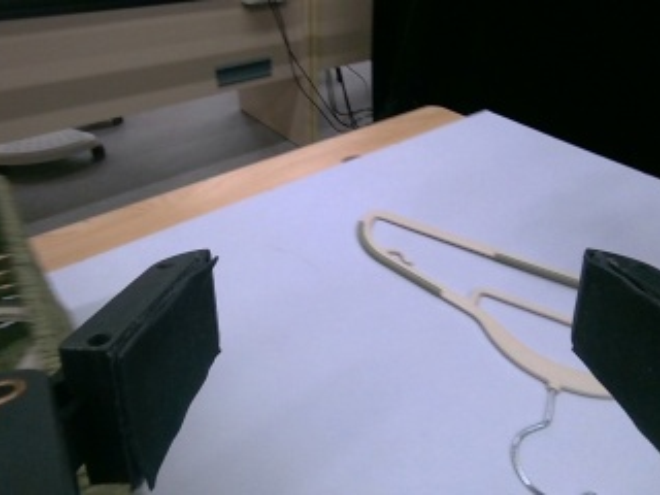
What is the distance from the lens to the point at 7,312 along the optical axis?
12.52 inches

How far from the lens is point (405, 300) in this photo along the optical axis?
1.213 feet

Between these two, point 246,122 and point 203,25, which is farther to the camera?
point 246,122

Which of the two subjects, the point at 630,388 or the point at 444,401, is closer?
the point at 630,388

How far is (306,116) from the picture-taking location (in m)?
1.81

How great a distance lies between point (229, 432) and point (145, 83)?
133.7 centimetres

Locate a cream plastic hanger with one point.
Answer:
[473, 295]

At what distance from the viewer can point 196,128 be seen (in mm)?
2018

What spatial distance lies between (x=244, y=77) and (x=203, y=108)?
28.61 inches

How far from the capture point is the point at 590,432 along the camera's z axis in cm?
27.8

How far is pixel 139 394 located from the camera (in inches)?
2.68

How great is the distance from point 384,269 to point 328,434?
16.3cm

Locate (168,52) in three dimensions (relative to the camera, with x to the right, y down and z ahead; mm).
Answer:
(-484, -584, 1356)

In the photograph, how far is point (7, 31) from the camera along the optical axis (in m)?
1.11

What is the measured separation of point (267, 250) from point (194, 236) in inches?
2.94

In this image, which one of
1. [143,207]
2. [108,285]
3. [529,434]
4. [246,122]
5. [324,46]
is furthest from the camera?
[246,122]

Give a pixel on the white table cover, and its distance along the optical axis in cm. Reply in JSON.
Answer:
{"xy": [324, 310], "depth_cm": 36.1}

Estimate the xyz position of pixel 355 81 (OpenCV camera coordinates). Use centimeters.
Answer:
(12.0, -76.8, 206.5)

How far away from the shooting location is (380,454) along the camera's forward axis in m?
0.27
